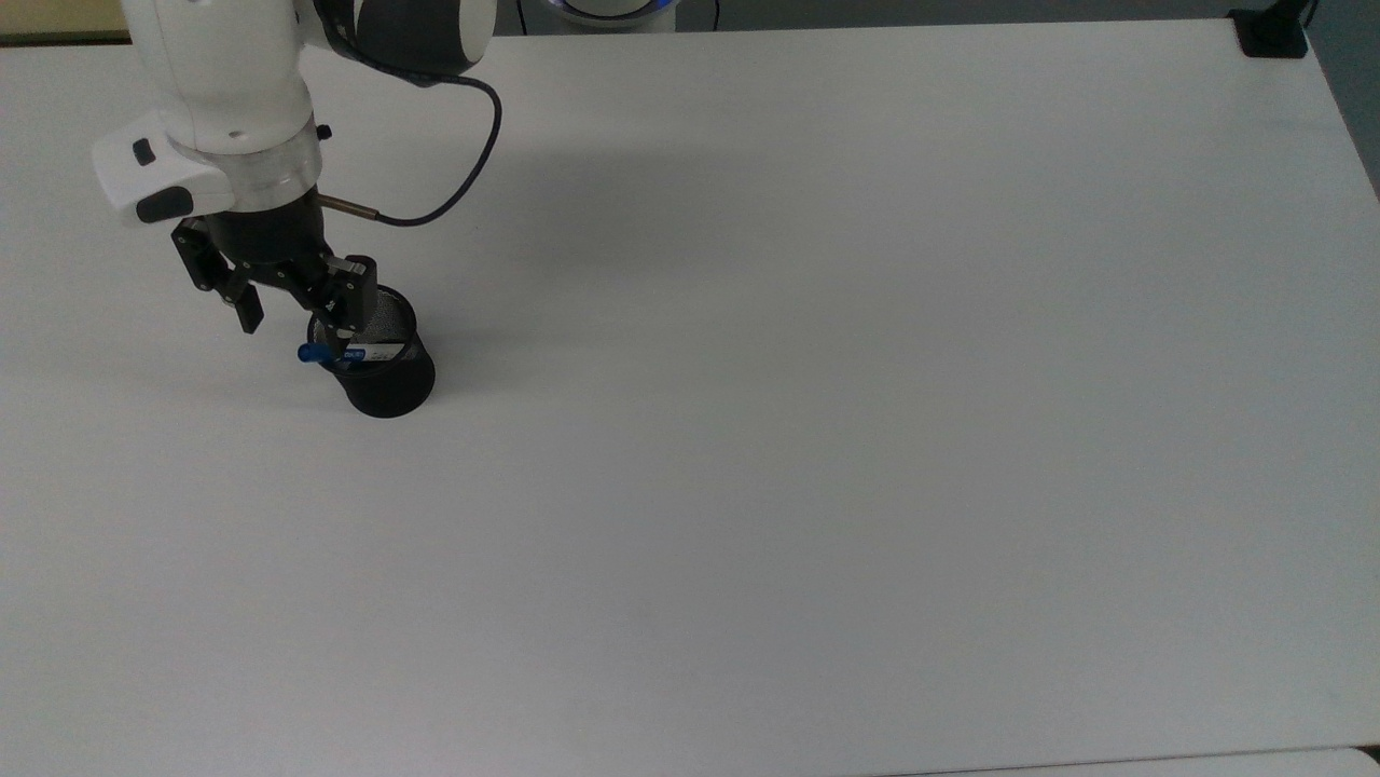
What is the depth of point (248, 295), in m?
0.745
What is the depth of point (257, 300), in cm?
76.1
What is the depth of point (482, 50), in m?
0.608
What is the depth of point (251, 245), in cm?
63.6
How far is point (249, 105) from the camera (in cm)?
55.0
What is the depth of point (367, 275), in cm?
69.9
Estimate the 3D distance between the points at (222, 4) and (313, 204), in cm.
17.1
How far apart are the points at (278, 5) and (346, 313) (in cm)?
24.4
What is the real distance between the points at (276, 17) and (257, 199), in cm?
12.0
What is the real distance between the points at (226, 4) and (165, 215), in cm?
15.1
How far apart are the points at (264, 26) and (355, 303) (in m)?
0.225
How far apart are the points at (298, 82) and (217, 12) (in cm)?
8.2
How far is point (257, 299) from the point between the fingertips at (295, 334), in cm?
3.9
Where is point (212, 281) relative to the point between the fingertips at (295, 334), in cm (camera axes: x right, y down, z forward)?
-4.4, -3.7, -4.6
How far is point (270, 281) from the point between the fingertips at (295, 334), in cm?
7.5
